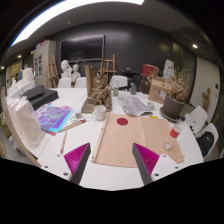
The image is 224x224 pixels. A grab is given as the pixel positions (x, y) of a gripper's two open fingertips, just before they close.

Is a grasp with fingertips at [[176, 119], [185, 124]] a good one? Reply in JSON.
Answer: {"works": true}

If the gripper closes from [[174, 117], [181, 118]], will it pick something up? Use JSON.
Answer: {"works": false, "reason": "misses"}

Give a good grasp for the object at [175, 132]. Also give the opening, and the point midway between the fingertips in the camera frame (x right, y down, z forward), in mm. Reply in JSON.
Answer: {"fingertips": [[177, 119], [183, 125]], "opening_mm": 54, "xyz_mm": [357, 56, 352]}

